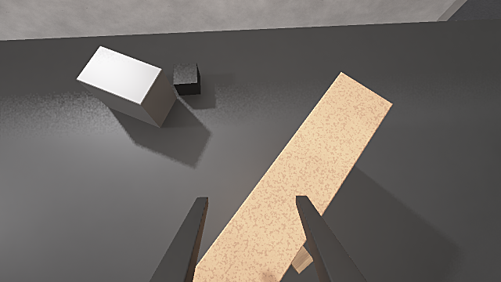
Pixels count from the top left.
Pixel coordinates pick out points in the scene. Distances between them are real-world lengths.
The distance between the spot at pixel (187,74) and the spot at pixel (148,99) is 3.0 inches.
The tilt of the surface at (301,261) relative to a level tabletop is 0°.
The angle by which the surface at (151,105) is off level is 90°.
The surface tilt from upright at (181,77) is 90°.
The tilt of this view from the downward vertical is 18°.
